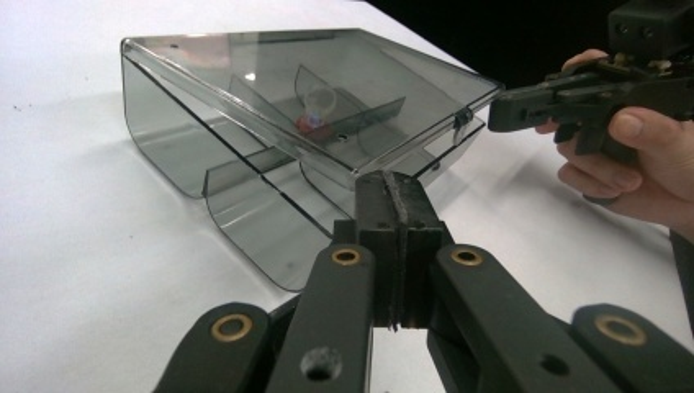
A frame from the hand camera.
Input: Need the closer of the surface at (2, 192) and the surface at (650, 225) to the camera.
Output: The surface at (2, 192) sits closer.
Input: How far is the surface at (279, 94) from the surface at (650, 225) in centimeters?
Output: Best guess: 37.7 cm.
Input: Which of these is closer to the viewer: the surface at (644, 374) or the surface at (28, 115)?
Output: The surface at (644, 374) is nearer the lens.
